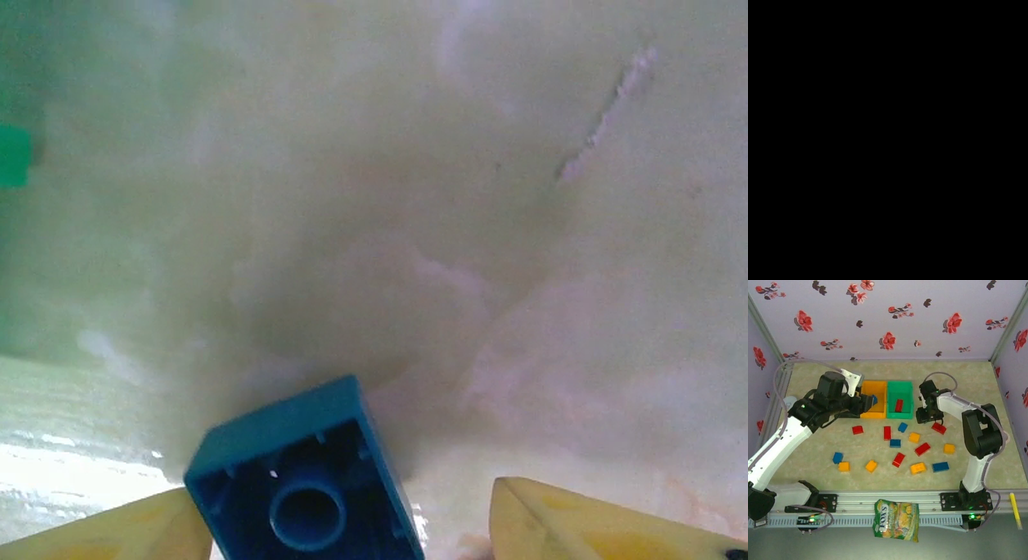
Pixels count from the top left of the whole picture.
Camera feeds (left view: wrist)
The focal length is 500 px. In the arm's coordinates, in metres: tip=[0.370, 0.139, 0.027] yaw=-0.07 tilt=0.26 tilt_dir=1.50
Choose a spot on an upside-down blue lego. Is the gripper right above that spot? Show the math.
Upside-down blue lego: at (304, 516)
Spot straight below the gripper: (350, 505)
Offset right in the picture ≈ -0.008 m
Offset up in the picture ≈ -0.003 m
Picture right, in the arm's axes = (cos(yaw), sin(yaw)) = (cos(-0.07), sin(-0.07)) = (0.998, -0.070)
Picture up, in the arm's axes = (-sin(yaw), cos(yaw)) = (0.070, 0.998)
Move = offset right * picture right + offset up * picture up = -0.008 * (0.998, -0.070) + (-0.003) * (0.070, 0.998) = (-0.008, -0.002) m
Target = tip + move = (0.370, 0.139) + (-0.008, -0.002) = (0.362, 0.137) m
Distance to move = sqrt((-0.008)^2 + (-0.002)^2) = 0.008 m
Lined up (within 0.02 m)? 0.008 < 0.02, so yes
